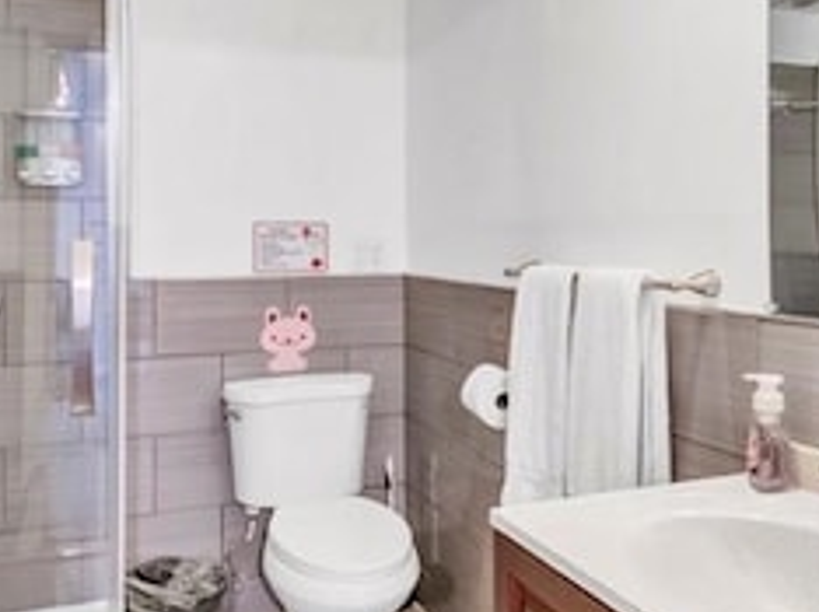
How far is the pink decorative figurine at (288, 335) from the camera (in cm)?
271.3
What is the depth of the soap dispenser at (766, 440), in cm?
128.5
